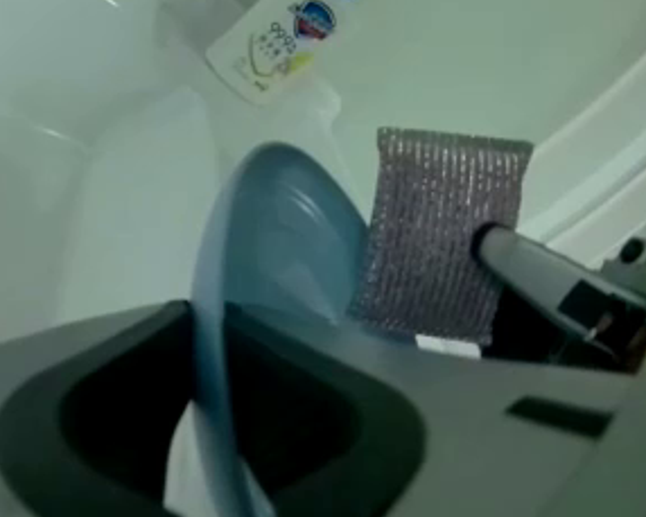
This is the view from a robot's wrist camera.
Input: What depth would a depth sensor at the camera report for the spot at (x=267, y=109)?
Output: 34.8 cm.
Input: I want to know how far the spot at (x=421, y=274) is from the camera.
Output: 20.9 cm.
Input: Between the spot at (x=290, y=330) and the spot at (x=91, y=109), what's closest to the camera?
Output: The spot at (x=290, y=330).
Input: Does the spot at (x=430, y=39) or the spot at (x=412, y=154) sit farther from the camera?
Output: The spot at (x=430, y=39).
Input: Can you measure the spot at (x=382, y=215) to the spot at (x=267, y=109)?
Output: 21.7 cm.
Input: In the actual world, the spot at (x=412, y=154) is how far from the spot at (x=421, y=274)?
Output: 6.8 cm.
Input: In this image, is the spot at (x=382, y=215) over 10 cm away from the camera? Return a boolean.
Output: True
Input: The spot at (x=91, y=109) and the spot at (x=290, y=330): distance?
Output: 26.1 cm.
